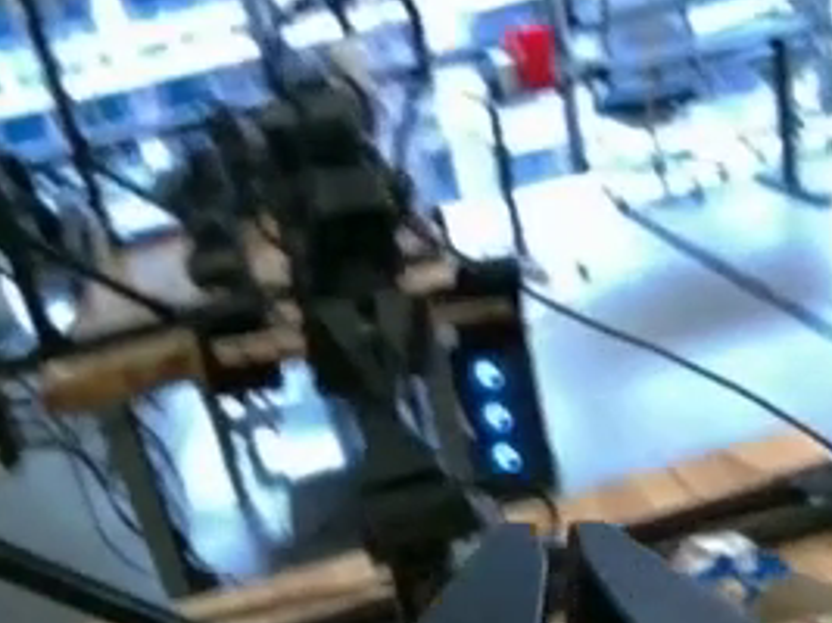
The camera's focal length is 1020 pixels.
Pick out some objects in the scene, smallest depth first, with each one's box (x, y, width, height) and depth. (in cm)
wooden table: [41, 231, 414, 183], 174.3 cm
red bucket: [505, 25, 53, 65], 474.6 cm

